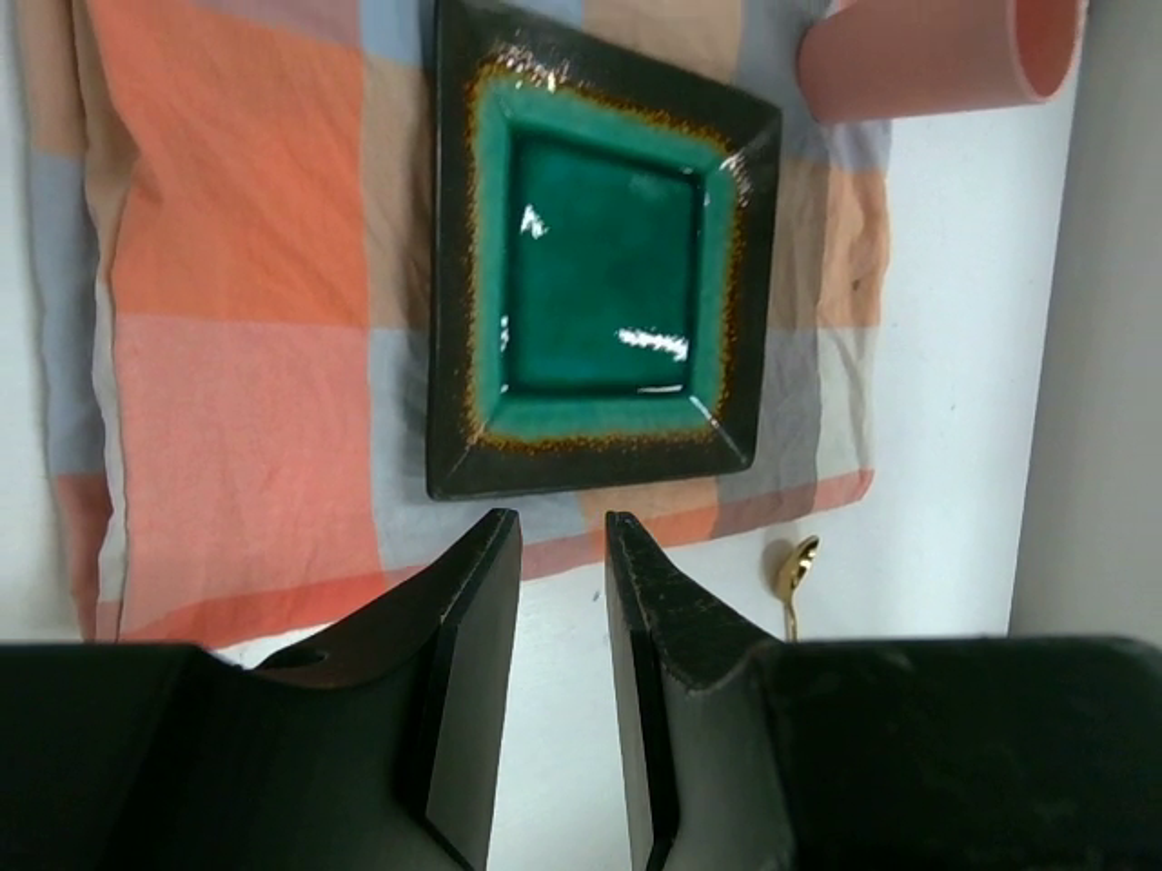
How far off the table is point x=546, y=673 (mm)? 0
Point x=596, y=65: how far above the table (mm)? 19
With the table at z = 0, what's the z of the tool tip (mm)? 174
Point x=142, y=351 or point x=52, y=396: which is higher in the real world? point x=142, y=351
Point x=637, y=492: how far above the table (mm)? 16
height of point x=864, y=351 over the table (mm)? 19
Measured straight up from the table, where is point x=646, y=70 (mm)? 21
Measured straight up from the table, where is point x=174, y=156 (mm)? 15
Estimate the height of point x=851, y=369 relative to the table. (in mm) 16
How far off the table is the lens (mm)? 292
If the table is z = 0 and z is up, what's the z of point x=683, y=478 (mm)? 20
